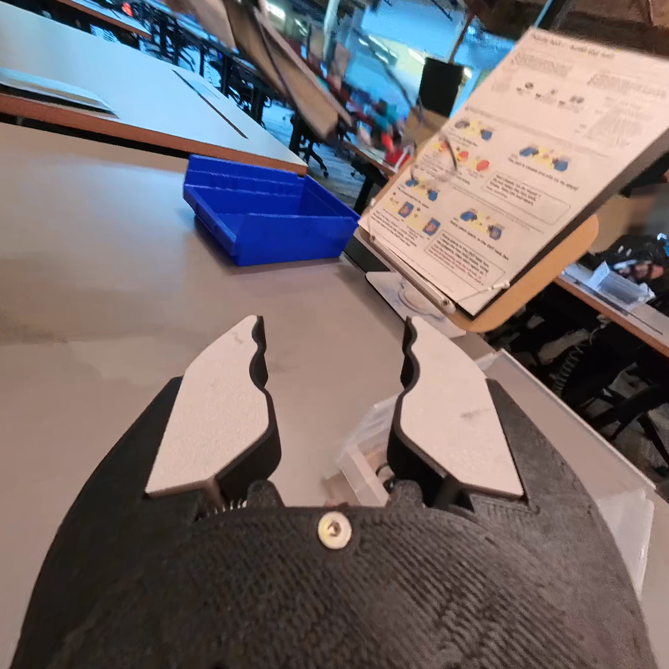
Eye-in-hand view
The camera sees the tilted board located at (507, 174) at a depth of 454 mm.
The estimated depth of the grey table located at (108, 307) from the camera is 343 mm.
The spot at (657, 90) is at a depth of 394 mm.
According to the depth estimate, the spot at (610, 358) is 1468 mm from the camera.
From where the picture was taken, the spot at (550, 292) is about 1424 mm away.
